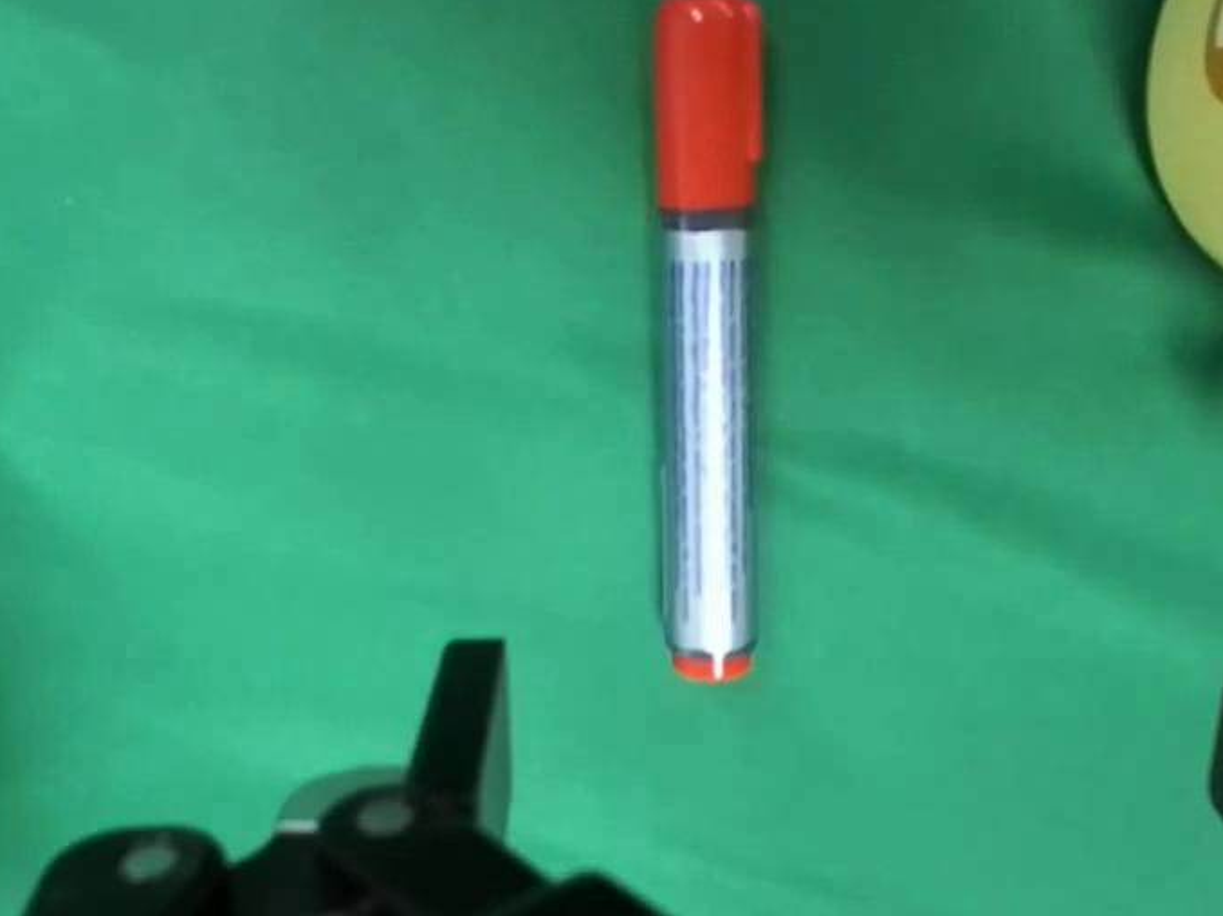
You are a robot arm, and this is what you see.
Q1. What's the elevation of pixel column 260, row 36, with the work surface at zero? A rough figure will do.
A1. It's 0 inches up.

